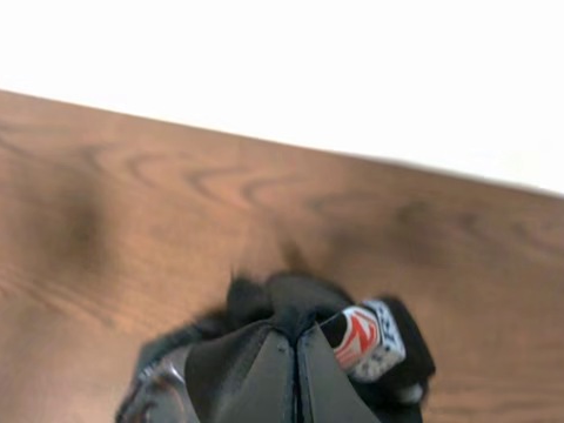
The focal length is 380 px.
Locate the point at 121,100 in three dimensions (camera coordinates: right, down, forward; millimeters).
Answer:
(-279, -193, 669)

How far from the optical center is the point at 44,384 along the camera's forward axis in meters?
0.51

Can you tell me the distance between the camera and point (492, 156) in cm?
53.0

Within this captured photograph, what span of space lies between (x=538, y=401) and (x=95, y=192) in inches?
27.35

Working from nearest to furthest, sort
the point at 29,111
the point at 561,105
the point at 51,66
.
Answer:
the point at 561,105
the point at 51,66
the point at 29,111

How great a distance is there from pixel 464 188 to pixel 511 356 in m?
0.24

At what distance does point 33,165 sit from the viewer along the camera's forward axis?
658mm

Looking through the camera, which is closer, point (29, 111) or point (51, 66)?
point (51, 66)

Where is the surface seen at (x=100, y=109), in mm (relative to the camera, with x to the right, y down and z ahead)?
(-329, -185, 698)

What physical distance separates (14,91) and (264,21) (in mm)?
572

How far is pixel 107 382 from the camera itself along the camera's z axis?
504mm

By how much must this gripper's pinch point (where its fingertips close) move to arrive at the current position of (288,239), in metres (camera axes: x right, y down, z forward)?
(0.008, 0.007, 0.474)

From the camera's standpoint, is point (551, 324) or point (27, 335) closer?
point (551, 324)

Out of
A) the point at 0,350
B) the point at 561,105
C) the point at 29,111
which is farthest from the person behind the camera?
the point at 29,111

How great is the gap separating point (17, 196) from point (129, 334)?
0.32m

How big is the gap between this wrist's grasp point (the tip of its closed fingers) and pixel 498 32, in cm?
40.3

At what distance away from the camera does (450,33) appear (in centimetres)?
38.1

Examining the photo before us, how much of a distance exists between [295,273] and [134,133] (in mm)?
377

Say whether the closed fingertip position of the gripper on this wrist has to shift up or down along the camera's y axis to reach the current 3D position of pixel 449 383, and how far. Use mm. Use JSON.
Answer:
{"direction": "down", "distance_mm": 183}

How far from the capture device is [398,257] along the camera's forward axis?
0.54 m

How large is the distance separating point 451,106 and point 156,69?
415mm

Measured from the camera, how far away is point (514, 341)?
0.49 m

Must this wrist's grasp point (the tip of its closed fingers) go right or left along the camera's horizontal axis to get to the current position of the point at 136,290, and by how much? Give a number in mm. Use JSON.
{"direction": "left", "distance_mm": 210}

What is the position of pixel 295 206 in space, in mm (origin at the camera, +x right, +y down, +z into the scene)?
(22, -8, 590)

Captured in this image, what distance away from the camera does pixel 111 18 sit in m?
0.50

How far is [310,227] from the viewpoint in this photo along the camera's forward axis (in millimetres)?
574

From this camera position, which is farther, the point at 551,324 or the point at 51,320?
the point at 51,320
